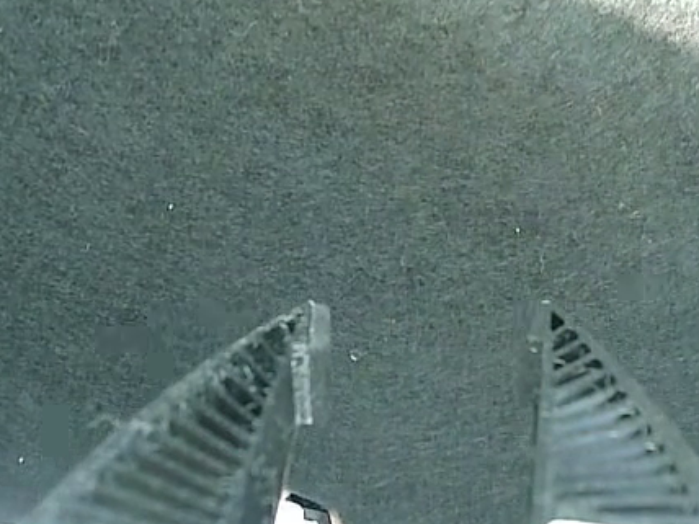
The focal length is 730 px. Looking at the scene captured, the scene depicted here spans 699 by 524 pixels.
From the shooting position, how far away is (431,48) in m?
0.226

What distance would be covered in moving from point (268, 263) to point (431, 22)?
0.092 meters

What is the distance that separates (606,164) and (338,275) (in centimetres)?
9.4

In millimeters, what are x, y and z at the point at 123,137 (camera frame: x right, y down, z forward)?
(-69, -38, 226)

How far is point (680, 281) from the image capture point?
0.803 feet

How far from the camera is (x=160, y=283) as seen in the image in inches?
9.24

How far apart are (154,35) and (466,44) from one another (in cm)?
9.5

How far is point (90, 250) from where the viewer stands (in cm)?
23.1

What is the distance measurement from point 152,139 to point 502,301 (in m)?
0.123

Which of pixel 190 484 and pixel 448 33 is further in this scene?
pixel 448 33

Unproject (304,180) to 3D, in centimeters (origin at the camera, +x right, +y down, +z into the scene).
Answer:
(-1.4, -2.6, 23.1)

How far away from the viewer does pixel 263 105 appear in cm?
22.6

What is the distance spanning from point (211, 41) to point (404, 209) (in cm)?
7.9

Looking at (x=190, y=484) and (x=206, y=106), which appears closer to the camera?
(x=190, y=484)

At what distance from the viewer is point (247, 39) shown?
0.222m

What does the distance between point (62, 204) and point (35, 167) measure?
14 mm

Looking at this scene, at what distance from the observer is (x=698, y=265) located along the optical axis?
244mm

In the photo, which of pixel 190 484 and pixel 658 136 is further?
pixel 658 136

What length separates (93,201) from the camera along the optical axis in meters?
0.229

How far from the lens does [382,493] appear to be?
0.829ft

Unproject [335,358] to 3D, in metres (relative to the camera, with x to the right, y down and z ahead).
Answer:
(-0.004, 0.031, 0.243)
